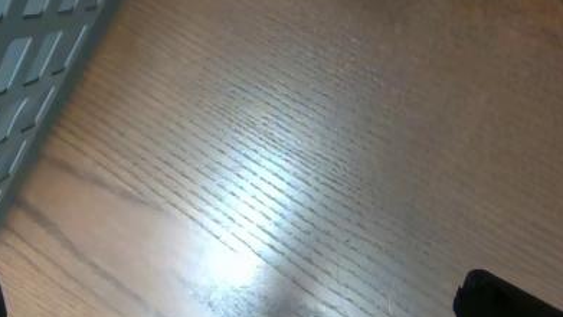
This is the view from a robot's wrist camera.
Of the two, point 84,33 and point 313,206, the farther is point 313,206.
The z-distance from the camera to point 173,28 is 24.7 centimetres.
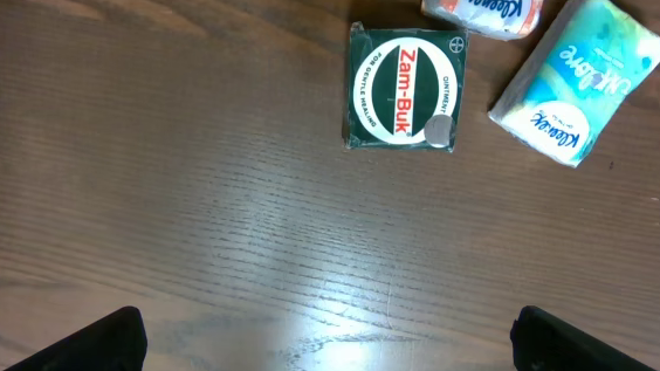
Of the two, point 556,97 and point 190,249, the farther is point 190,249.
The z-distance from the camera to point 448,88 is 20.3 centimetres.
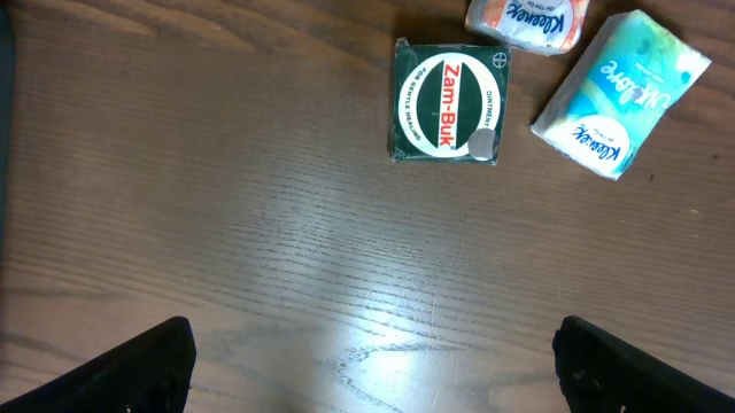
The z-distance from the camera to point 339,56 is 21.9 centimetres.
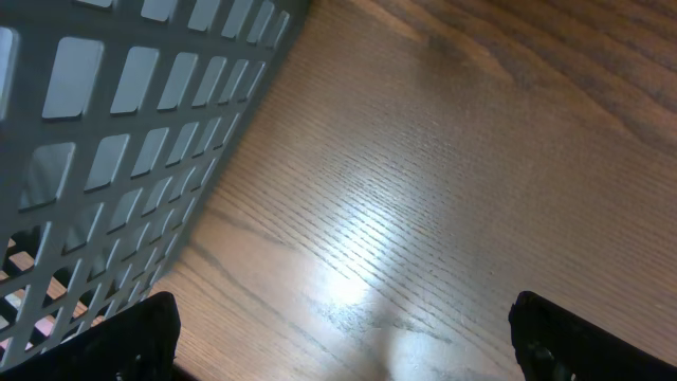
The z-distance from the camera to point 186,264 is 32.3 centimetres.
